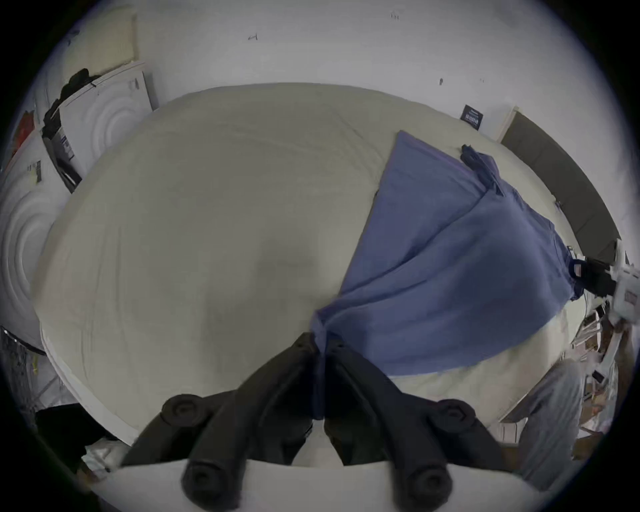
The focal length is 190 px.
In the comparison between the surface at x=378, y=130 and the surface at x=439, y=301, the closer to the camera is the surface at x=439, y=301.
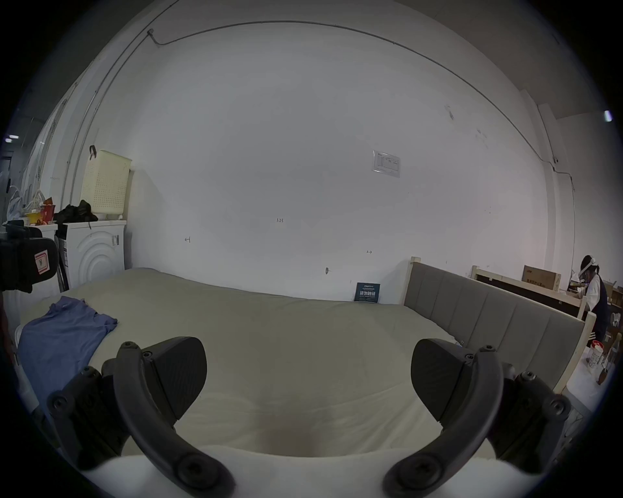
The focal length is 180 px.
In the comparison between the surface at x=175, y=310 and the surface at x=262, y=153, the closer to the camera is the surface at x=175, y=310.
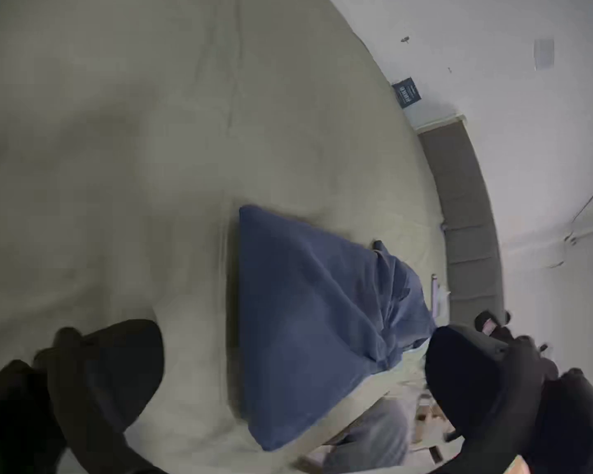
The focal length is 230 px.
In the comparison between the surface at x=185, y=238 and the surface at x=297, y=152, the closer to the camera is the surface at x=185, y=238.
